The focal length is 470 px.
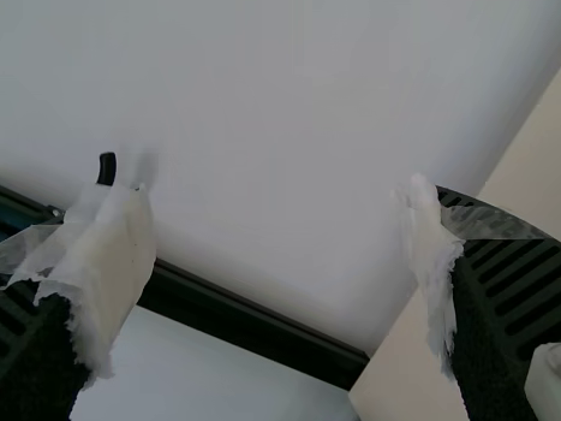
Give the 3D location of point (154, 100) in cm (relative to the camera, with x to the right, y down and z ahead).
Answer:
(-12.7, -11.2, 48.1)

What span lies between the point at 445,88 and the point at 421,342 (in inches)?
11.48

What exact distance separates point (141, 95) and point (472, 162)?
39.6cm

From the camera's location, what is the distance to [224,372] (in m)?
0.59

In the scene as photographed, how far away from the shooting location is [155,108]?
0.48m

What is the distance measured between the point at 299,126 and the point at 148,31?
0.18 m

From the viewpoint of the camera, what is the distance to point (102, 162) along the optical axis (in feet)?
1.49

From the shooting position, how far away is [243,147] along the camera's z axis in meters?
0.51

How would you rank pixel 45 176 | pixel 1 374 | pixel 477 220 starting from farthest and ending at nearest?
pixel 45 176
pixel 477 220
pixel 1 374

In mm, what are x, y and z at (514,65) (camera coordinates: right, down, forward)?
(283, -175, 540)

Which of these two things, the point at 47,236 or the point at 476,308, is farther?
the point at 47,236

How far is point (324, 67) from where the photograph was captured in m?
0.50

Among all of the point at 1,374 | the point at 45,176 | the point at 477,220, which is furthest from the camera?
the point at 45,176

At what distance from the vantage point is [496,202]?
50.5 cm

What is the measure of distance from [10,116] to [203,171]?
189 millimetres

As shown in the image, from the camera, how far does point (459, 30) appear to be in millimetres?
515

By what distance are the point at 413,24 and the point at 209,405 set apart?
51.6 cm

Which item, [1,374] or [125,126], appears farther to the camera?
[125,126]

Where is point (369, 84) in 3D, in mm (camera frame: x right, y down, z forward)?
(100, -141, 517)

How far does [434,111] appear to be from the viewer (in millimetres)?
541

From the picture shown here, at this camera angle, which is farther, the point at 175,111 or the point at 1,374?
the point at 175,111

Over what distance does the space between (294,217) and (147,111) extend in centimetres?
19.9

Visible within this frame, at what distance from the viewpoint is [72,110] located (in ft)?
1.54
